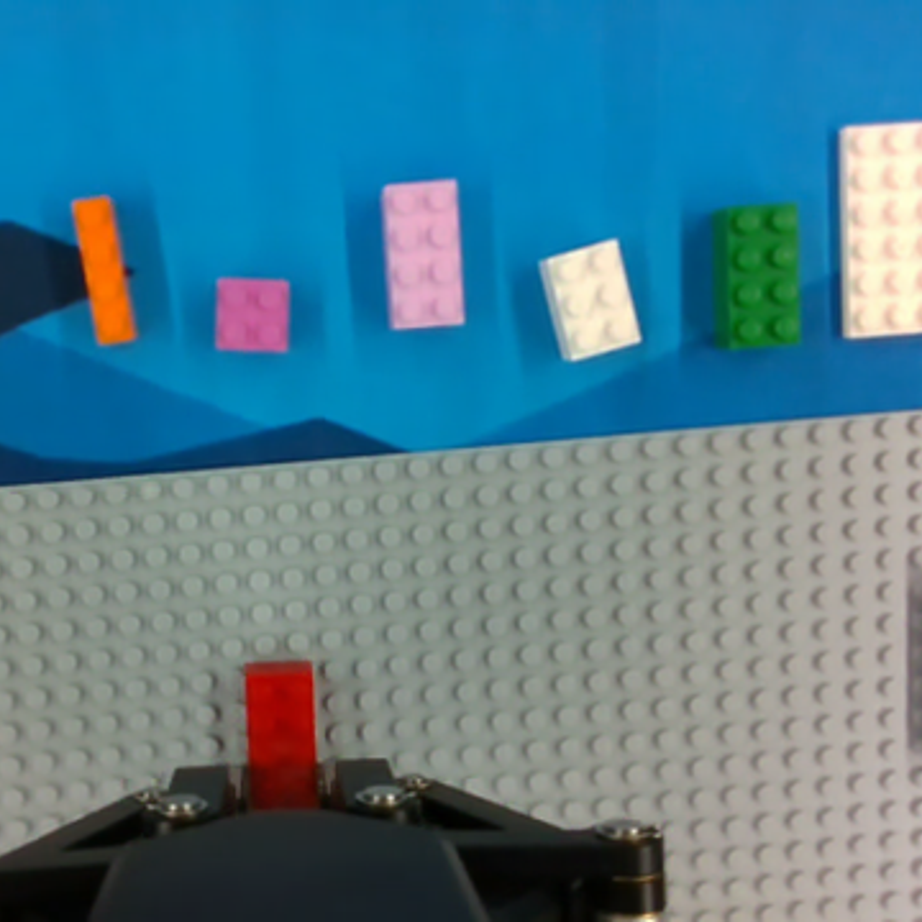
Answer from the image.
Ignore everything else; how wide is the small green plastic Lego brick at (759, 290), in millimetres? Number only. 18
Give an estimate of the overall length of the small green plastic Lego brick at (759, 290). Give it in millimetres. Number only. 32
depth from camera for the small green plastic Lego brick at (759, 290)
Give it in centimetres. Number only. 26.4
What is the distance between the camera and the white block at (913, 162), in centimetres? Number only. 26.9
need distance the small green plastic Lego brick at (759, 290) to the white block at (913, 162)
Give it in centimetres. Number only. 4.9
